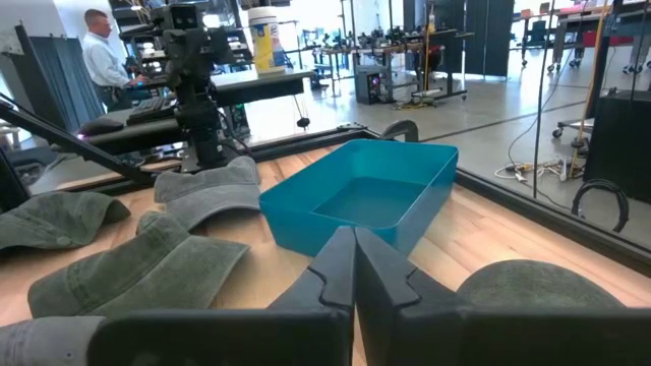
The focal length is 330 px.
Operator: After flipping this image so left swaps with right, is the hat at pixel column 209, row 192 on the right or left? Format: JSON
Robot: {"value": "right"}
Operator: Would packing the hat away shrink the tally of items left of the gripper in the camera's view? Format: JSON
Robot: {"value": "yes"}
